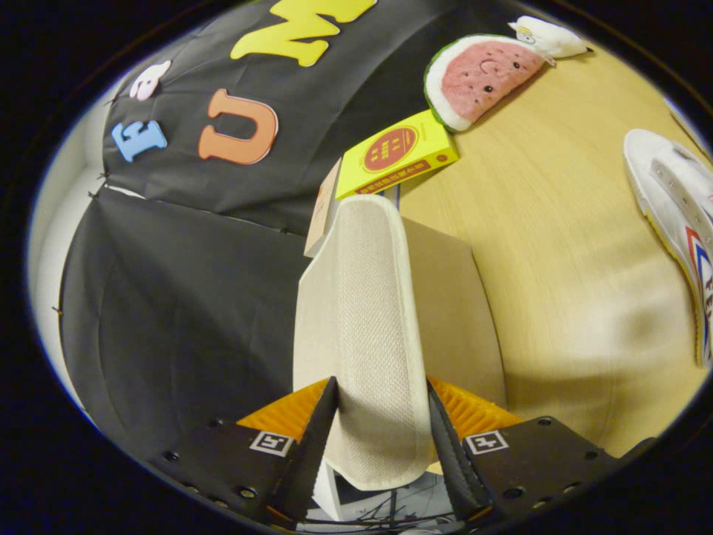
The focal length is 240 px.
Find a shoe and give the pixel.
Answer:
(683, 223)

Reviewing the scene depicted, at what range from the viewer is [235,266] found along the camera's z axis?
921 millimetres

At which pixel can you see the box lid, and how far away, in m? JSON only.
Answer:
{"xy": [368, 319], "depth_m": 0.131}

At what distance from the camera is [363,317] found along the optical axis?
13.2 cm

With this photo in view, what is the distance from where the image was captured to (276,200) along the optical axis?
3.045 feet

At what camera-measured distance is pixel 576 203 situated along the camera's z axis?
0.16m

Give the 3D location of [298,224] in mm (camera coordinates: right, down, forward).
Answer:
(-268, -228, 1068)

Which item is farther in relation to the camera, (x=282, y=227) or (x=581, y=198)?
(x=282, y=227)

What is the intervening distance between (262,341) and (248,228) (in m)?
0.56

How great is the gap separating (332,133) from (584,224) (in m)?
0.72

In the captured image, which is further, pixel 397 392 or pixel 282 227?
pixel 282 227

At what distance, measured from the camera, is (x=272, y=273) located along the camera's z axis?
3.255 ft

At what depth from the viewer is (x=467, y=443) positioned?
0.176 feet

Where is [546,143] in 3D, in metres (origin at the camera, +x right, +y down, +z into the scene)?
(0.241, -0.194, 0.195)

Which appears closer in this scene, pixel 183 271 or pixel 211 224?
pixel 183 271

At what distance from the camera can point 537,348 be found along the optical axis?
0.567ft

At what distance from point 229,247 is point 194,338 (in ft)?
1.52

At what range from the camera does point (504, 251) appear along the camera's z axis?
0.804ft

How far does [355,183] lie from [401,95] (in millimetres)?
380
